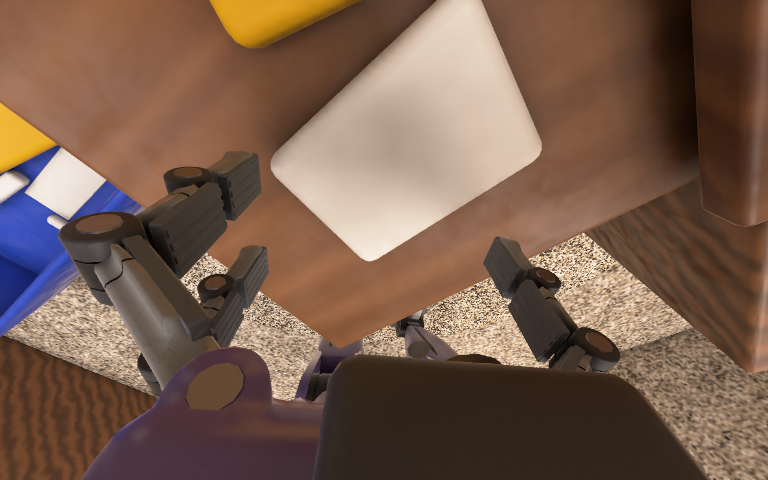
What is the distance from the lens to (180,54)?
0.149 m

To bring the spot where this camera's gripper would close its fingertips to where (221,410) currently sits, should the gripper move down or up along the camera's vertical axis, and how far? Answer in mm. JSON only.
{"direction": "down", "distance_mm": 27}

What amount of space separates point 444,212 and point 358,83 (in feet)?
0.296

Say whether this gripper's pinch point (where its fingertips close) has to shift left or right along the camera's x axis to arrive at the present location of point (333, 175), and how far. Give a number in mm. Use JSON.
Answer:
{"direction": "left", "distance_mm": 29}

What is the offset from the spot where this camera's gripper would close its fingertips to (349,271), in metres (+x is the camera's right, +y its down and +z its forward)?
(-0.029, 0.030, 0.086)

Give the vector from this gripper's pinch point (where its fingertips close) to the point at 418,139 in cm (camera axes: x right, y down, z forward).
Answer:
(2.0, -5.3, -0.4)

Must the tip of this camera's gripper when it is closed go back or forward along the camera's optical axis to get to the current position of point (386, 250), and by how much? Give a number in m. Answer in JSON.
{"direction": "forward", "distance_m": 0.040}

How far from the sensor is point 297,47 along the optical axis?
14.9 centimetres

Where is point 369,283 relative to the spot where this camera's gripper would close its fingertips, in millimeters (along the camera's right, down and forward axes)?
(-12, 42, 94)

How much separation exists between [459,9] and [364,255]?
0.474 feet

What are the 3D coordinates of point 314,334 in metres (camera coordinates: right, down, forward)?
(-0.244, 0.332, 0.951)

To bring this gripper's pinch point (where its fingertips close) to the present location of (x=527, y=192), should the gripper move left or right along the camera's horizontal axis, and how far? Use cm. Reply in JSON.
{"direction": "right", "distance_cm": 10.7}

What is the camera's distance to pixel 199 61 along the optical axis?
0.497 ft

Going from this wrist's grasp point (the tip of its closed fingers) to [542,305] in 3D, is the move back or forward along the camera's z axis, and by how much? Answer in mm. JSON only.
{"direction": "back", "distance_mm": 41}

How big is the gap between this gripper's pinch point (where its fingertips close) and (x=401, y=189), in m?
0.034

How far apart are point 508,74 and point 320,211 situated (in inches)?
5.04

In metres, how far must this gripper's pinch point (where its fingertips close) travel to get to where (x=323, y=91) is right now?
0.093

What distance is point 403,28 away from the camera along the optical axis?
5.70 inches

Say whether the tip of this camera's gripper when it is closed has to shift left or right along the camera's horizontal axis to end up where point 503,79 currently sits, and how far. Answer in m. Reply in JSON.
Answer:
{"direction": "right", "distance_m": 0.061}

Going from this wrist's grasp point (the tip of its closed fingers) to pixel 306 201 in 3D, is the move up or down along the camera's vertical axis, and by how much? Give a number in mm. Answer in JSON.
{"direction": "up", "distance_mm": 22}
